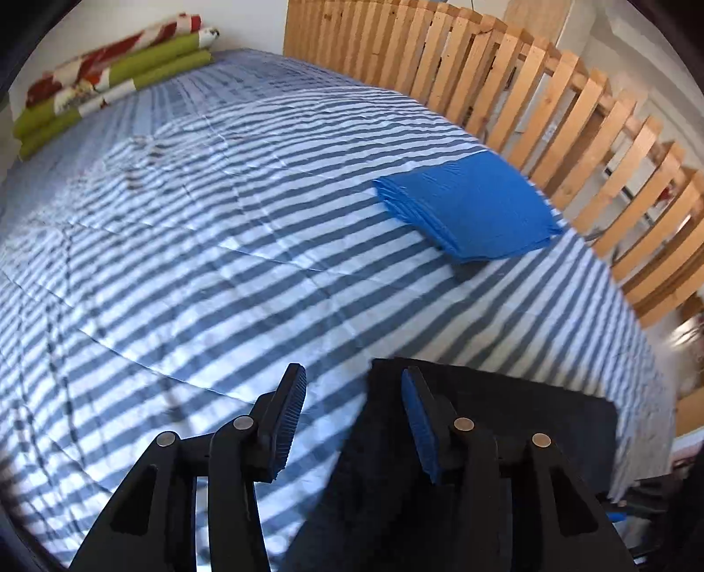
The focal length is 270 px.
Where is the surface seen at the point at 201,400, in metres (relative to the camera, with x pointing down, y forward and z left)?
(0.068, 0.149, 0.100)

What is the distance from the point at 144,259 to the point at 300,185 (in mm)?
178

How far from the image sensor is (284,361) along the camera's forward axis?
0.571 feet

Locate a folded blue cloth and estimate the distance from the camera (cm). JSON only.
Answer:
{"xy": [467, 211], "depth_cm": 25.9}

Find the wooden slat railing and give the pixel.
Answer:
(528, 88)

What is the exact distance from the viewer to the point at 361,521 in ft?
0.402

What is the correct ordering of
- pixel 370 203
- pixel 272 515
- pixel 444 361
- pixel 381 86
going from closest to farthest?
pixel 272 515 → pixel 444 361 → pixel 370 203 → pixel 381 86

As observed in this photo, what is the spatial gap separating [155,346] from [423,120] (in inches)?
21.27

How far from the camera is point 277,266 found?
8.34 inches

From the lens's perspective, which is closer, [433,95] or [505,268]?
[505,268]

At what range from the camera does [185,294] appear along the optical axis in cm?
18.4

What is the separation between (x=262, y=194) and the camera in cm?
25.4

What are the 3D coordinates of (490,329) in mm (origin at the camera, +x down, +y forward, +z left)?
(28, 216, -121)

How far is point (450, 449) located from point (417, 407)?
0.080 feet

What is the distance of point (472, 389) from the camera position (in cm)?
17.1

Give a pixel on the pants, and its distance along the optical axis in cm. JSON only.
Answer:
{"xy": [506, 414], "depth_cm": 16.1}

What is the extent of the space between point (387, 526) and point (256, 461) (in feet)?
0.392

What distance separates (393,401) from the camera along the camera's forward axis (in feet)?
0.547

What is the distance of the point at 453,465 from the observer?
0.061 metres

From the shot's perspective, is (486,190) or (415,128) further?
(415,128)
